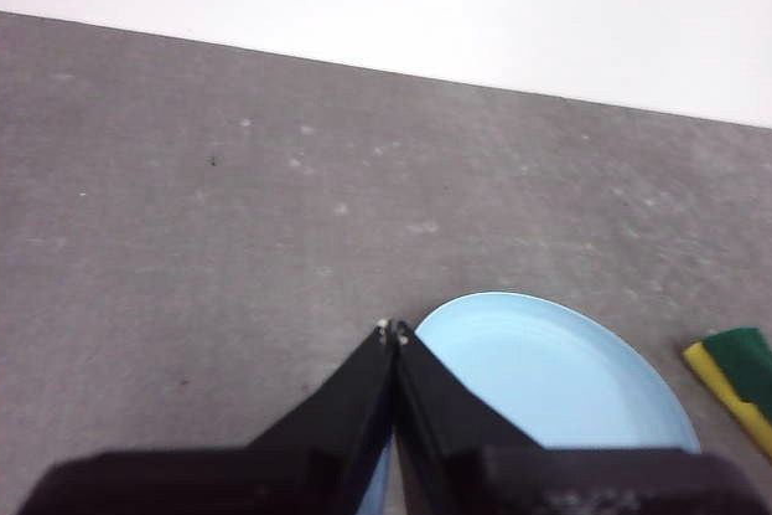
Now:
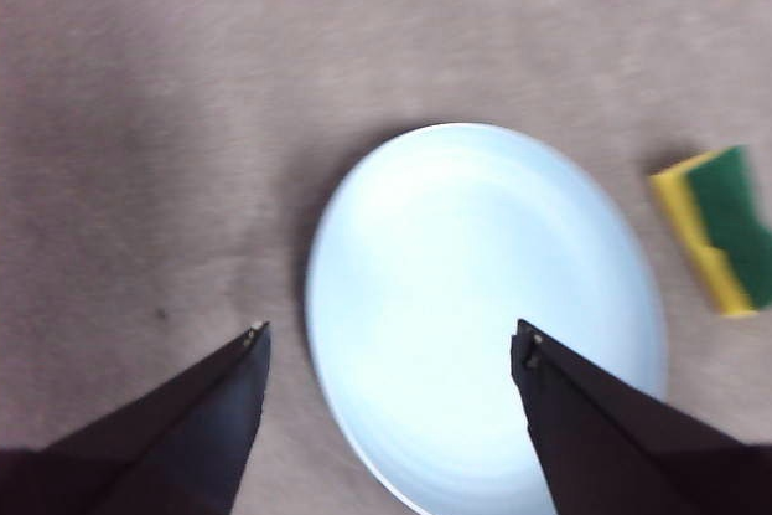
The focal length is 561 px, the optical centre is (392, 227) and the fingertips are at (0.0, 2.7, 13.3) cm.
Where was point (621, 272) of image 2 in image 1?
[663, 408]
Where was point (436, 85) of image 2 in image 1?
[498, 284]
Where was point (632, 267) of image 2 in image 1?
[670, 405]
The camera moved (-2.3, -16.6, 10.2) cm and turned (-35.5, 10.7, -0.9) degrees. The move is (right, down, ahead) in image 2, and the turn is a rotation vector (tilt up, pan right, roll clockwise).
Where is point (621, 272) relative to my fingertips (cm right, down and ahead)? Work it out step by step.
In image 1: (663, 408)
Lens distortion: small
Corrected for the turn = (663, 408) rotated by (35.5, -10.7, 0.9) degrees = (540, 51)
Disparity in y = 51 − 272 = -221 px
Pixels from centre = 51 − 227 = -176 px
Depth = (focal length × move down − pixels from centre × move ahead) / disparity = (561 × (-16.6) − (-176) × 10.2) / (-221) = (-9312.6 − (-1795.2)) / (-221) = -7517.4 / (-221) = 34.0 cm
Right of the camera = (x − centre x) × depth / focal length = (621 − 392) × 34.0 / 561 = 13.9 cm
Down from the camera = (y − centre y) × depth / focal length = (272 − 227) × 34.0 / 561 = 2.7 cm
From the fingertips = (right, down, depth) − fingertips = (13.9, 2.7, 34.0) − (0.0, 2.7, 13.3) = (13.9, 0.0, 20.7) cm
Is that point where the fingertips would close? no
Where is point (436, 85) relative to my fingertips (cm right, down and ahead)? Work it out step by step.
In image 1: (498, 284)
Lens distortion: small
Corrected for the turn = (498, 284) rotated by (35.5, -10.7, 0.9) degrees = (398, -90)
Disparity in y = -90 − 85 = -175 px
Pixels from centre = -90 − 227 = -317 px
Depth = (focal length × move down − pixels from centre × move ahead) / disparity = (561 × (-16.6) − (-317) × 10.2) / (-175) = (-9312.6 − (-3233.4)) / (-175) = -6079.2 / (-175) = 34.7 cm
Right of the camera = (x − centre x) × depth / focal length = (436 − 392) × 34.7 / 561 = 2.7 cm
Down from the camera = (y − centre y) × depth / focal length = (85 − 227) × 34.7 / 561 = -8.8 cm
From the fingertips = (right, down, depth) − fingertips = (2.7, -8.8, 34.7) − (0.0, 2.7, 13.3) = (2.7, -11.5, 21.4) cm
Is that point where the fingertips would close? no
